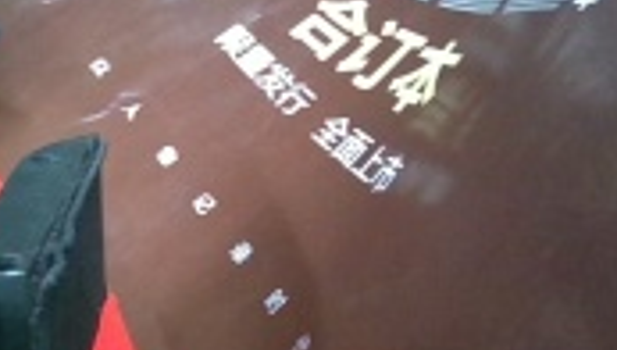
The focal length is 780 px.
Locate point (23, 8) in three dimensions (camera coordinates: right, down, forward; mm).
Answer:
(-58, -34, 151)

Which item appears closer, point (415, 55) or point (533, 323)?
point (533, 323)

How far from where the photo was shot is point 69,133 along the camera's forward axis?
133 millimetres

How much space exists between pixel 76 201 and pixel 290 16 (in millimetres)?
78

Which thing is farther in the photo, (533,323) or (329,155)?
(329,155)

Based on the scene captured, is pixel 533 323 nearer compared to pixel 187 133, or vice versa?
pixel 533 323

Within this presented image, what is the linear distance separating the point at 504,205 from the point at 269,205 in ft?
0.12

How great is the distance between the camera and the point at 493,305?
0.11m

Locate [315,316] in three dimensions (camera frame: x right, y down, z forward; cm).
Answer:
(0.1, 2.1, 11.8)

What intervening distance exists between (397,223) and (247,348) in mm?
30

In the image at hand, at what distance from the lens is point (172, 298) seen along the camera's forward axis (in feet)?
0.40

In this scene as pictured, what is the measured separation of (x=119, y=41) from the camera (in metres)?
0.14

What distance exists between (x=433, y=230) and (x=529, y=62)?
0.119ft

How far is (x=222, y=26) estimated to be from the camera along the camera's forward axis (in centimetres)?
14.3

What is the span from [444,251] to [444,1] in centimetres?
5.0

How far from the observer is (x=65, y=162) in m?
0.08

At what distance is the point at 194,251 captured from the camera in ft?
0.41

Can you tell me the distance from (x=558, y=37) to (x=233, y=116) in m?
0.06

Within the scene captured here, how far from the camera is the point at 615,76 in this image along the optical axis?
13.0 cm

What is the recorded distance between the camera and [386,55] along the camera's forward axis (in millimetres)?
137

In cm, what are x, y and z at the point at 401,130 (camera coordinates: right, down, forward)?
(1.5, -0.7, 13.0)
